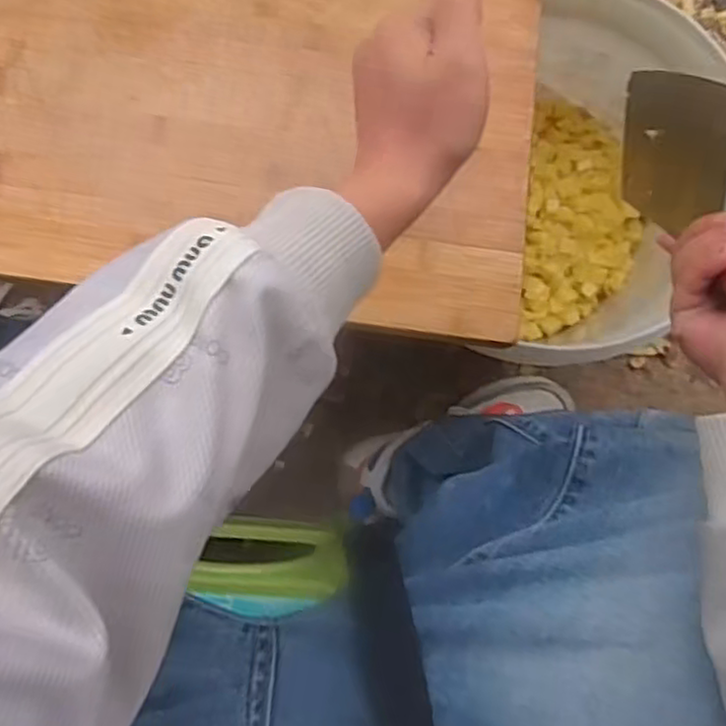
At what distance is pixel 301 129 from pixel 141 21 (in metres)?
0.147

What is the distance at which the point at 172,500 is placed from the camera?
0.803ft

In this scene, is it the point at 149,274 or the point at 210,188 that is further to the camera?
the point at 210,188

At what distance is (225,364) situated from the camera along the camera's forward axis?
0.846 feet

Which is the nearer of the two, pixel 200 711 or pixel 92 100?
pixel 200 711

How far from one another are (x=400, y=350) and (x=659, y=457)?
0.402 meters

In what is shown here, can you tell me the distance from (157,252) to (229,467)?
9.1 cm

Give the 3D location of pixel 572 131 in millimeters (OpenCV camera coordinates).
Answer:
(225, -253, 708)

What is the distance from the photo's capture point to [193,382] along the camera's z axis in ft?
0.845

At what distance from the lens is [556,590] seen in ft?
1.276

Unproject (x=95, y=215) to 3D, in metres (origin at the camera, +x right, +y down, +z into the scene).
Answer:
(-0.183, -0.102, 0.443)

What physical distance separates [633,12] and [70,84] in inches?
18.49

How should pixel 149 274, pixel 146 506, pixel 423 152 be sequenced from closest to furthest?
pixel 146 506
pixel 149 274
pixel 423 152

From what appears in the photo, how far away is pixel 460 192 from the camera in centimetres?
45.7

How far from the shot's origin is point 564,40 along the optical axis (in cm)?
63.2

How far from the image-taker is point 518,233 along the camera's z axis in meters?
0.455

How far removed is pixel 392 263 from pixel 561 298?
1.107ft

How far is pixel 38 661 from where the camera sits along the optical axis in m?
0.214

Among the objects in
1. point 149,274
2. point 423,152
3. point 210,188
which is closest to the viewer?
point 149,274

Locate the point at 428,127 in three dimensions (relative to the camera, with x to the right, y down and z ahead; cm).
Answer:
(2.9, -10.8, 29.5)

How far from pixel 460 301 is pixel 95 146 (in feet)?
0.900

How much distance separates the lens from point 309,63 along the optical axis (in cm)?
45.5

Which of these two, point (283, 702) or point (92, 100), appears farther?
point (92, 100)
